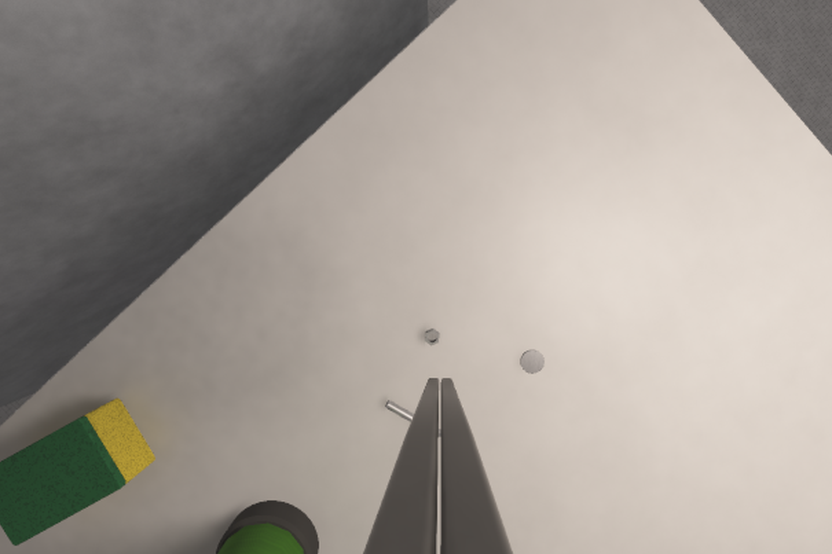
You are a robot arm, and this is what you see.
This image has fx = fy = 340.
**I'd like the distance from the camera to the nut. Answer in centimeters. Answer in JSON.**
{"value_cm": 32.2}

**As viewed from the wrist camera, by how much is the drill bit above or below the gripper's line in centimeters? Answer in JSON. Positive means down.**
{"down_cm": 9.6}

**Up or down, in the image from the gripper's camera, to point the fingers at the sponge? Answer in JSON.**
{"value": "down"}

